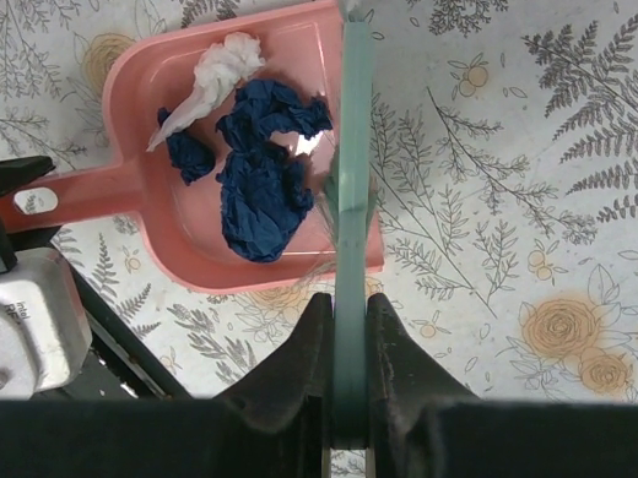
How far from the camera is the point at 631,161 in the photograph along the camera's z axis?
0.260m

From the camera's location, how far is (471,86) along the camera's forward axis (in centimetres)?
26.3

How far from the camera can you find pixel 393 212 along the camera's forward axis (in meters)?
0.296

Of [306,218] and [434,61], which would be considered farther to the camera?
[306,218]

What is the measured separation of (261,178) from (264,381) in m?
0.209

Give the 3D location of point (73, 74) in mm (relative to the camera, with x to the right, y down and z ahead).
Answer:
(-136, -92, 303)

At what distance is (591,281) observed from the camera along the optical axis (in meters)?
0.287

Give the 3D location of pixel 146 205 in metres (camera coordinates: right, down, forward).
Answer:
(-0.093, -0.018, 0.295)

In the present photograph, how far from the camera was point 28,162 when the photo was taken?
28.5 cm

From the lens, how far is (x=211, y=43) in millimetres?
275

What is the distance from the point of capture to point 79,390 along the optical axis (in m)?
0.391

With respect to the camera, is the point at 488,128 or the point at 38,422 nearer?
the point at 38,422

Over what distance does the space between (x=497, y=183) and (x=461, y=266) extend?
52 mm

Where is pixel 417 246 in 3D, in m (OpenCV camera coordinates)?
(0.057, 0.005, 0.300)

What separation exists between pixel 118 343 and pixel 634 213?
0.334 meters

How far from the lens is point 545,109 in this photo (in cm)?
25.9

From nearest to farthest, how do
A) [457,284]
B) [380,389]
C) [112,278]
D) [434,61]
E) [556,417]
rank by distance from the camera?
[556,417]
[380,389]
[434,61]
[457,284]
[112,278]

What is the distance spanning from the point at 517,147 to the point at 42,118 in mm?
268

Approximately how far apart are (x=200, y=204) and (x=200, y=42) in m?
0.090

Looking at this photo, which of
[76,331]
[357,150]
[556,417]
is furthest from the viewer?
[76,331]

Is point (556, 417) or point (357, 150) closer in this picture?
point (556, 417)

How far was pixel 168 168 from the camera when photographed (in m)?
0.307

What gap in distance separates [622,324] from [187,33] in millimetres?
285
